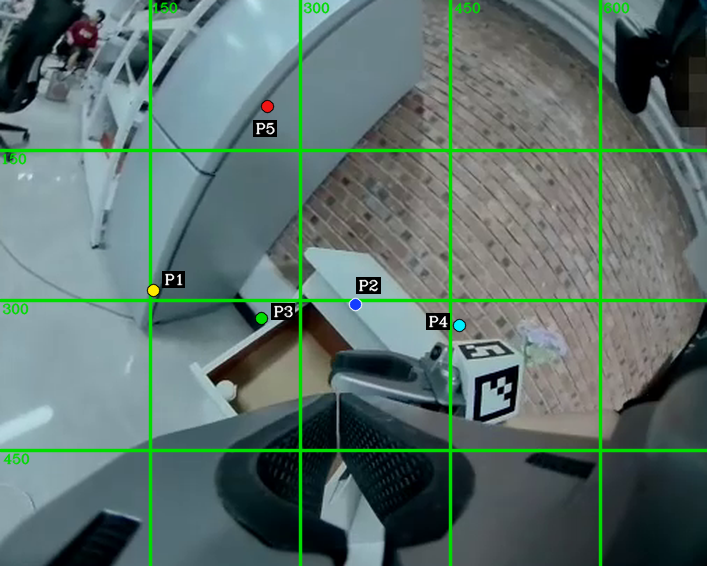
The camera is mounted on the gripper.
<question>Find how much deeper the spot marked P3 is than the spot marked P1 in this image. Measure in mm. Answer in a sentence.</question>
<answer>The spot marked P3 is farther by 556 millimeters.</answer>
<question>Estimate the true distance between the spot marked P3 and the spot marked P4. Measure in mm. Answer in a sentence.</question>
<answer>I get 1029 millimeters.</answer>
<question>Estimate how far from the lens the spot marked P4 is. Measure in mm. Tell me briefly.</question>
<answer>Maybe 916 millimeters.</answer>
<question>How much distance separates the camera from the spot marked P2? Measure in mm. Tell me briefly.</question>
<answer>Somewhere near 360 millimeters.</answer>
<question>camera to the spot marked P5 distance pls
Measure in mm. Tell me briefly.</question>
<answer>Around 413 millimeters.</answer>
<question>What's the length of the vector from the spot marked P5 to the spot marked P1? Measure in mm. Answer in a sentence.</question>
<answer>It's about 685 millimeters.</answer>
